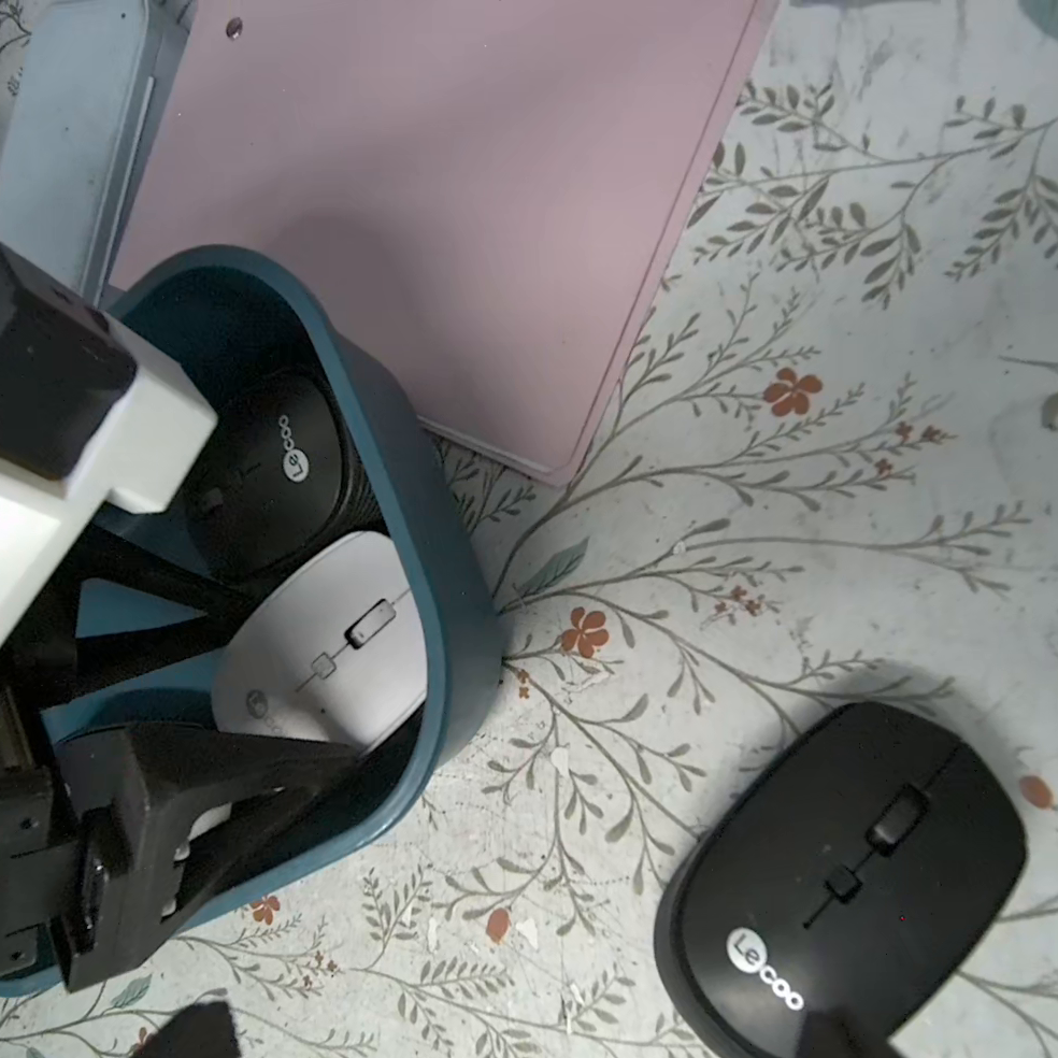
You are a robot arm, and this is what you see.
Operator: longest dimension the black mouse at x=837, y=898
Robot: 3.7 in.
